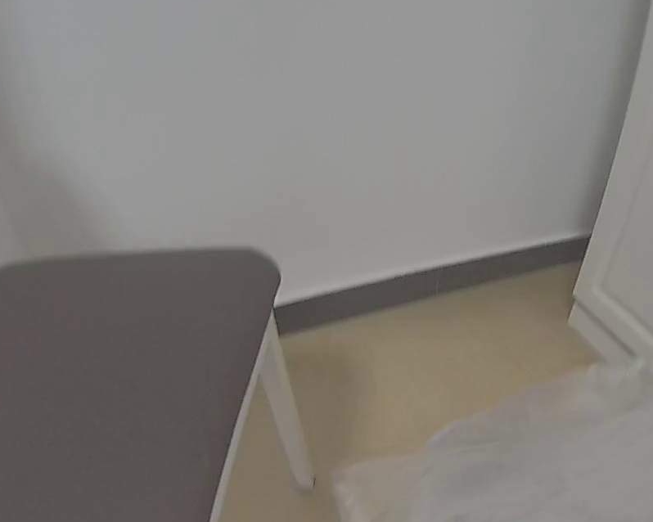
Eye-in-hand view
What depth would a depth sensor at the camera report for the point at <94, 473>? I need it in mm. Roughly is fine. -> 220
how far away is the point at <213, 25> from the camera in this shot
I need it in mm. Roughly is fine. -> 615
What's the camera depth reading for the point at <253, 299>? I need it in mm. Roughly is fine. -> 362
what depth is the point at <355, 74> at
I need it in mm. Roughly is fine. -> 709
I want to know how far the point at <125, 421> is from the camera. I need it in mm. Roughly is fine. -> 253
Need to know if the point at <101, 88> is further from the camera than the point at <484, 69>. (Y/N) -> N
Could you tell me how far apart the point at <484, 69> and the point at <125, 421> really are? I need it in mm. Roughly is fine. -> 806
